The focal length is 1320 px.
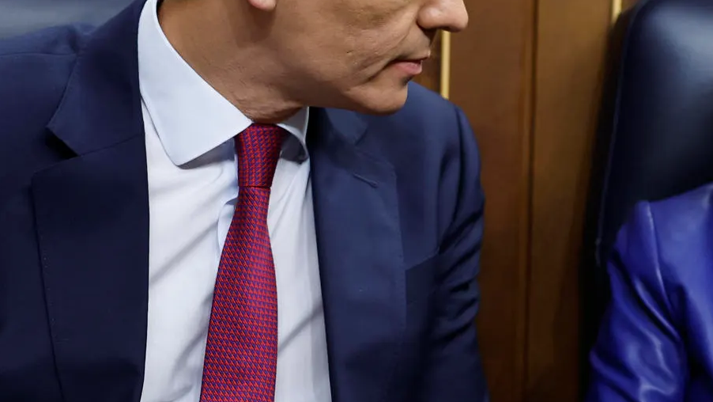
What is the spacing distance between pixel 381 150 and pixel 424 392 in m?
0.26

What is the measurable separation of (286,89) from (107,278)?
0.82ft

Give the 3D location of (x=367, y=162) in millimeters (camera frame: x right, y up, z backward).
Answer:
(11, 40, -1363)

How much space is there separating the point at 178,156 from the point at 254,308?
6.3 inches

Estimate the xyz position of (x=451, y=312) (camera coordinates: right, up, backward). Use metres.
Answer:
(0.10, -0.12, -1.42)

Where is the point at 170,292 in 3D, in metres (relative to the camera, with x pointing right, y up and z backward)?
(-0.17, -0.08, -1.24)

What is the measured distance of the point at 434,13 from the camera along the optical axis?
4.19 feet

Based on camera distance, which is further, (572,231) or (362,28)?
(572,231)

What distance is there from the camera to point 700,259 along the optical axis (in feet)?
4.77

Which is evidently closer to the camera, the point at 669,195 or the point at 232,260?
the point at 232,260

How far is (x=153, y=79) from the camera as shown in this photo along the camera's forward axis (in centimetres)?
127

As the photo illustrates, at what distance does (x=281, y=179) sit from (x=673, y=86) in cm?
49

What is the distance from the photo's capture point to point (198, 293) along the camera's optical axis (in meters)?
1.24

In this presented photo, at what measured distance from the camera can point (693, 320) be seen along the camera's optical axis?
143 centimetres

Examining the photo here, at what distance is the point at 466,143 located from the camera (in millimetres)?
1458

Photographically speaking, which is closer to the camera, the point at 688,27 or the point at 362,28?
the point at 362,28

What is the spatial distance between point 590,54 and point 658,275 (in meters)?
0.39

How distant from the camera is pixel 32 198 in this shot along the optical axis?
1182 mm

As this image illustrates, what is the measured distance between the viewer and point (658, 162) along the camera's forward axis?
60.5 inches

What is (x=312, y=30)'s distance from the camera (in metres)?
1.25

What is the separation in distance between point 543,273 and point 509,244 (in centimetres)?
6
